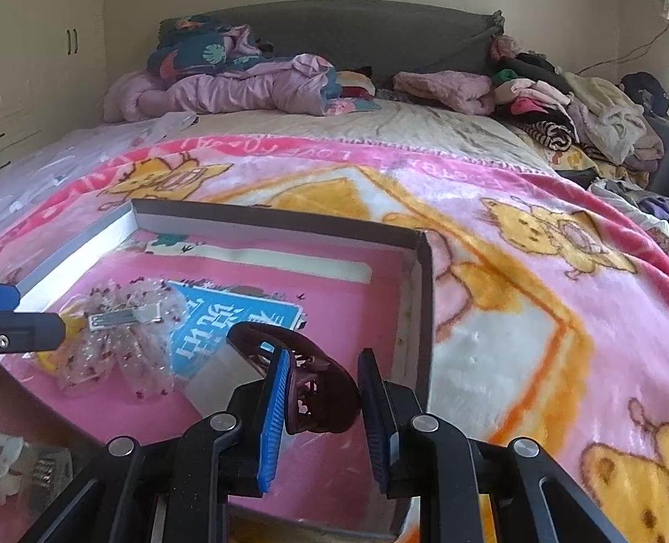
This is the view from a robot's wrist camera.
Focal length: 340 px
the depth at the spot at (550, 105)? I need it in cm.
111cm
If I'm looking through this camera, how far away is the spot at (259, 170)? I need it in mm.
493mm
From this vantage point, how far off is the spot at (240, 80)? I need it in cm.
113cm
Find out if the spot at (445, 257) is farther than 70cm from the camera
No
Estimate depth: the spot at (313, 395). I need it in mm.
113mm
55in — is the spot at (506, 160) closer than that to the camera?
Yes
